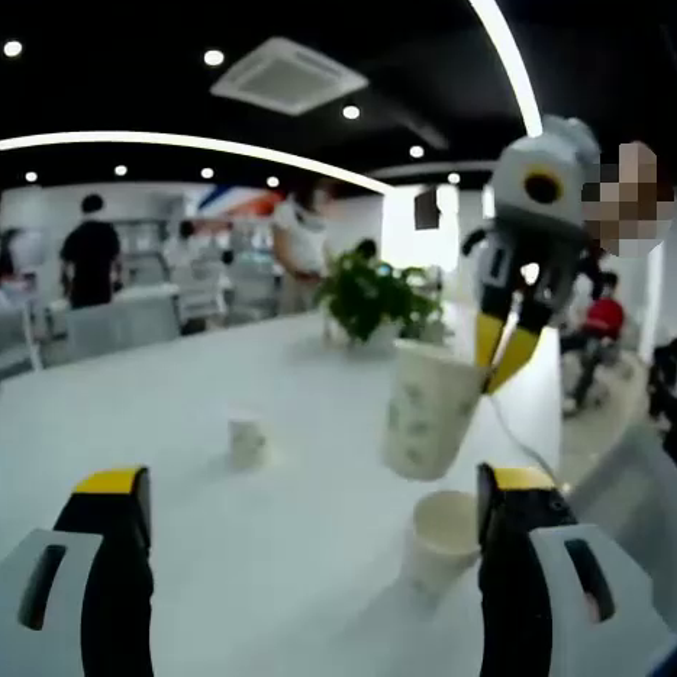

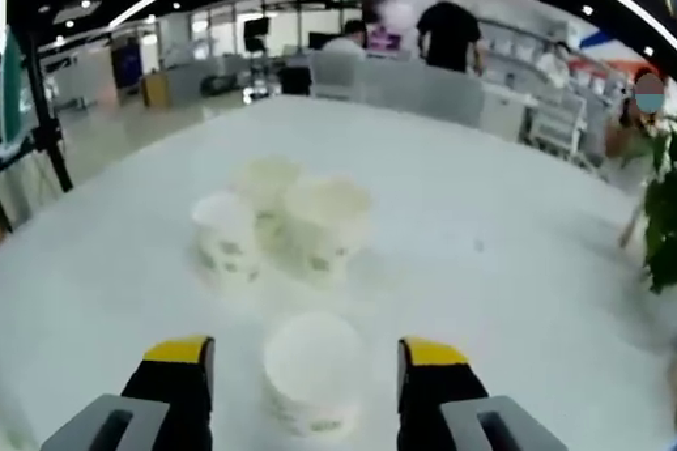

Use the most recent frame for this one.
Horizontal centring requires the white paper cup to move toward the right.
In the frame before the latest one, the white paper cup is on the right.
